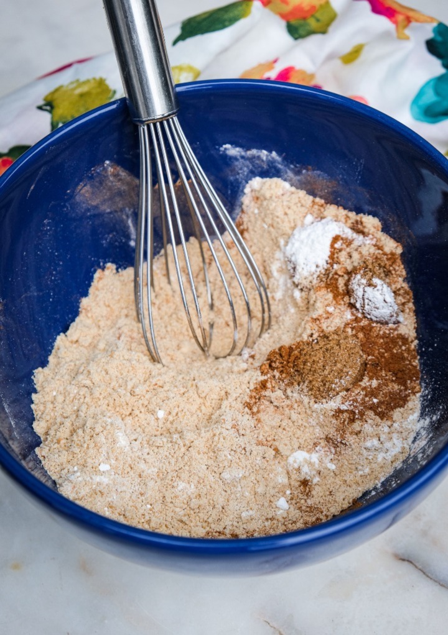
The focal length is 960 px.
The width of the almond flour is 19.2 cm.
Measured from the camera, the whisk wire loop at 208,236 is 48.6 cm away.
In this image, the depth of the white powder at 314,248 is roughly 49.8 cm.
